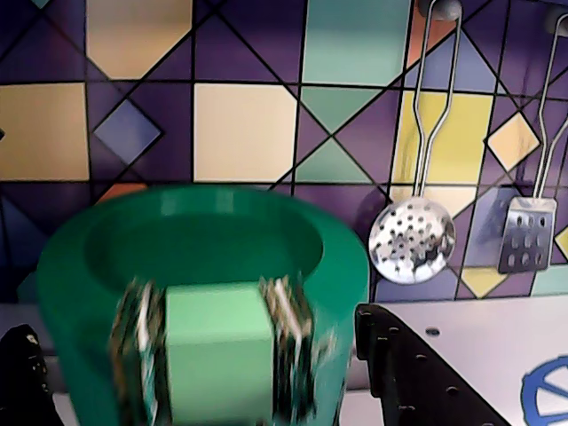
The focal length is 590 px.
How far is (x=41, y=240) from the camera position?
33.2 cm

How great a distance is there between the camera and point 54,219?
1.077 feet

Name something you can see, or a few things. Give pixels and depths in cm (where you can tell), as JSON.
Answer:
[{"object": "green recipient", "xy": [205, 257]}, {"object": "skimmer", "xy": [411, 240]}, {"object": "spatula", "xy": [526, 232], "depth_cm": 39.2}]
